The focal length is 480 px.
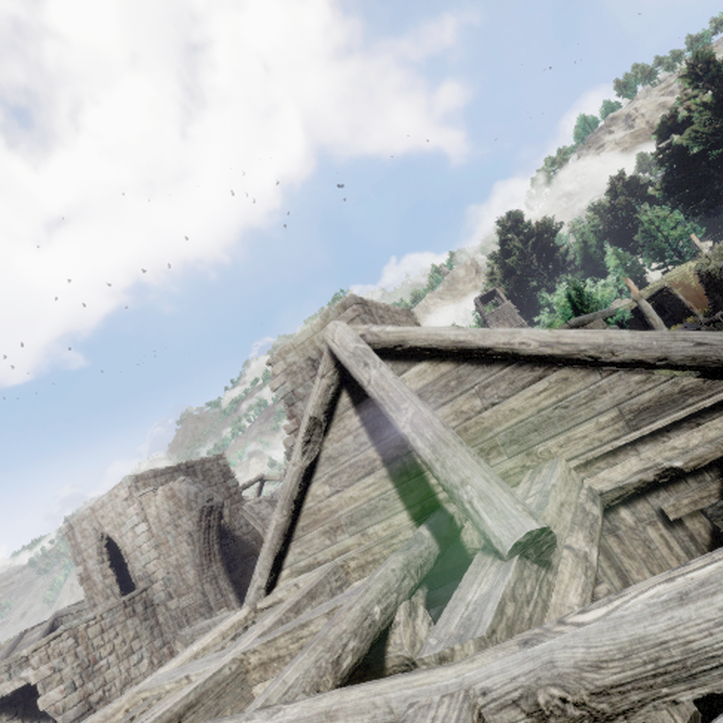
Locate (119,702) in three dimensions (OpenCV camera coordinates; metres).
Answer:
(-3.29, 4.64, 6.22)

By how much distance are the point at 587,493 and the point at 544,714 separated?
423 cm

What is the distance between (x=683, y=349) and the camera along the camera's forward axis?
5.40m

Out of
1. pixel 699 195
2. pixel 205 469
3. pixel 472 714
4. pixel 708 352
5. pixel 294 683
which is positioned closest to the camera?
pixel 472 714

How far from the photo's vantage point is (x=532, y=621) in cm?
306

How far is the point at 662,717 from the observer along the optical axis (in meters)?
4.01

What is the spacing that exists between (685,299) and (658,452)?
31.5 meters

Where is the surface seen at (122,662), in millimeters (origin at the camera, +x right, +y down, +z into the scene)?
(-9100, 11494, 17482)

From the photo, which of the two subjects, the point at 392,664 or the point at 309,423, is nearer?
the point at 392,664

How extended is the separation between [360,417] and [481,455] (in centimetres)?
197

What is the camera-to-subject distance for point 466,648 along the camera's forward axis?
262cm

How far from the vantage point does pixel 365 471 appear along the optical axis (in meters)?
7.57

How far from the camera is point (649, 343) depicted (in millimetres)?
5544

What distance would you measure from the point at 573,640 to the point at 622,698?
24 centimetres

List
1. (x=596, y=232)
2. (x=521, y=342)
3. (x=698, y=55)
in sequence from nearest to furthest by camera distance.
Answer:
(x=521, y=342) → (x=698, y=55) → (x=596, y=232)

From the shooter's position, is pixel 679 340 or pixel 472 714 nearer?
pixel 472 714

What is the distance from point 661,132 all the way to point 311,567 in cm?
4658

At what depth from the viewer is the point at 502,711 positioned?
206 cm

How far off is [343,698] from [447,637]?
0.69 meters

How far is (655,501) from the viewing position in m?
5.86

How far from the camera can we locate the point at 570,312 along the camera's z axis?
1323 inches

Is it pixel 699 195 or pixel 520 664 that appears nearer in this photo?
pixel 520 664

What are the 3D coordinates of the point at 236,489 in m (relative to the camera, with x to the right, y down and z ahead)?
(-6.70, 6.89, 25.01)
